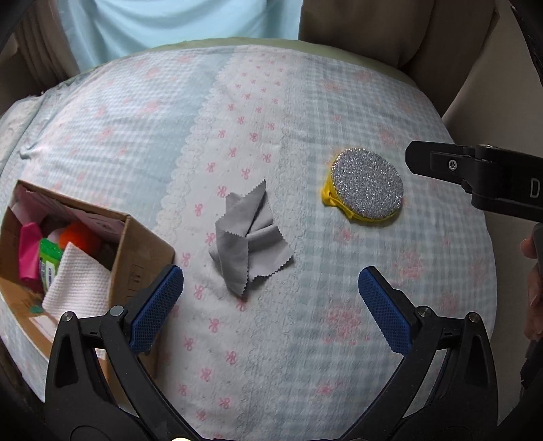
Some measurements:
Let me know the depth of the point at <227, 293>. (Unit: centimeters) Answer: 20.3 centimeters
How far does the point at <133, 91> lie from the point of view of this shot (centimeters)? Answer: 35.4 centimeters
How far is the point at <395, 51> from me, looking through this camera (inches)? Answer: 16.6 inches
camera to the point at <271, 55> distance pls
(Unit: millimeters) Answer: 402 millimeters
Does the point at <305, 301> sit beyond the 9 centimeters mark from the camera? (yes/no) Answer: yes
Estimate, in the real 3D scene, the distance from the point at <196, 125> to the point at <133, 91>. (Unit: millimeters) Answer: 251 millimeters
